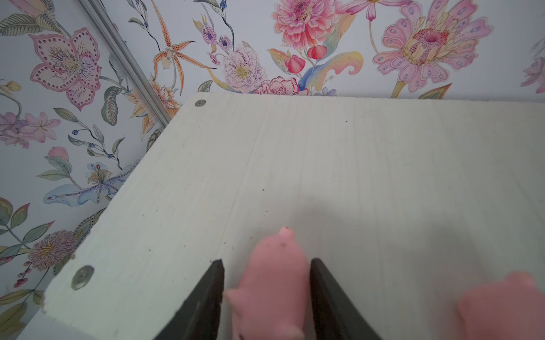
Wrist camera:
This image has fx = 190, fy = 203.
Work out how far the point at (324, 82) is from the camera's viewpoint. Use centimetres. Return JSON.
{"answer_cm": 43.7}
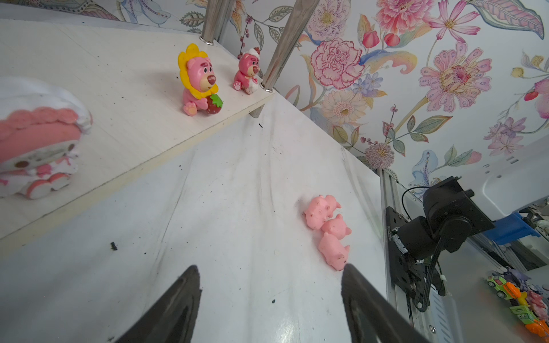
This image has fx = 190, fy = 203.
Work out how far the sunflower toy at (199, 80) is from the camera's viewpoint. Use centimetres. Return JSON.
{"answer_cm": 20.9}
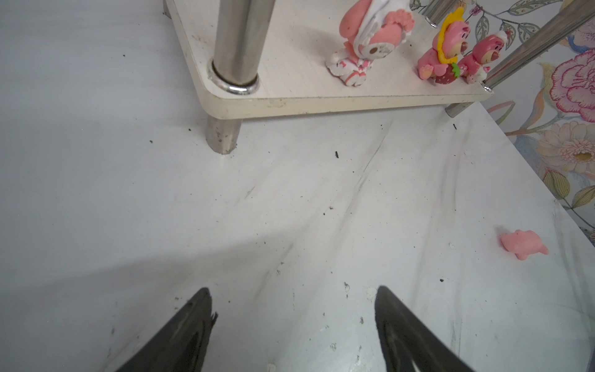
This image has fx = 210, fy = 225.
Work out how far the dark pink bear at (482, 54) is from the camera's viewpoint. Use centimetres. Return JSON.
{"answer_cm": 30.1}
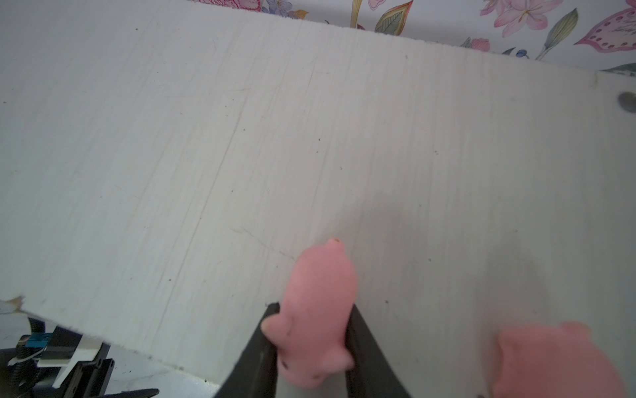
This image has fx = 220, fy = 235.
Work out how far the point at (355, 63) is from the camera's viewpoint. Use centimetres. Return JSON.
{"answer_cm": 14.2}
